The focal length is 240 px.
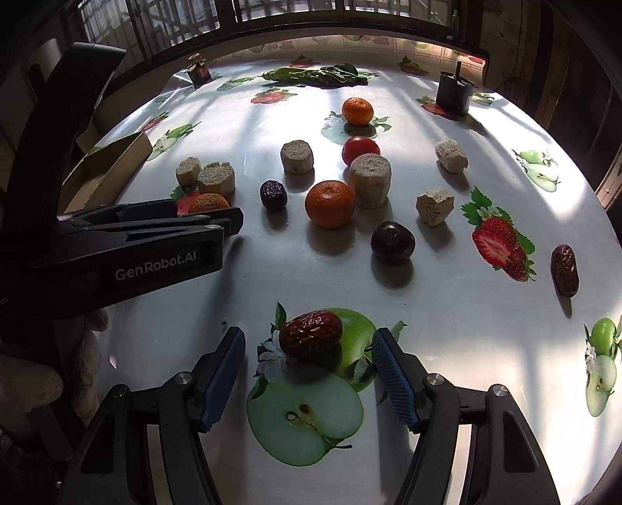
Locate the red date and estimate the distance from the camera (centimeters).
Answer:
[310, 333], 10.9 centimeters

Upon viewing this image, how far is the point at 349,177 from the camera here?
155 millimetres

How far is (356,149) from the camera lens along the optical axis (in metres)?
0.170

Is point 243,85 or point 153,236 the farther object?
point 243,85

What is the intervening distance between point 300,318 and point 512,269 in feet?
0.518

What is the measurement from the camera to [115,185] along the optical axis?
212mm

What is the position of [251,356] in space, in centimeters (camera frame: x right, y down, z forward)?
(-3.0, 4.8, 12.2)

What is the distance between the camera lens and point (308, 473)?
88 millimetres

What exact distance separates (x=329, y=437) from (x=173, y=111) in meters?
0.558

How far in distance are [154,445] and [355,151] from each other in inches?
9.97

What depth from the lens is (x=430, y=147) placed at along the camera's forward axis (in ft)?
0.667

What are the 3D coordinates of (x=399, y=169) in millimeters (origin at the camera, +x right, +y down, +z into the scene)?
(81, -86, 186)

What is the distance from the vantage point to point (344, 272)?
143 millimetres

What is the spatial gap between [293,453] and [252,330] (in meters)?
0.073

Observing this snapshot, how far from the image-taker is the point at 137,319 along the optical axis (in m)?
0.137

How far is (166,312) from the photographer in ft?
0.456

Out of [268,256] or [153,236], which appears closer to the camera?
[153,236]

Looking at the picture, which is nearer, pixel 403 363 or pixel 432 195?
pixel 403 363
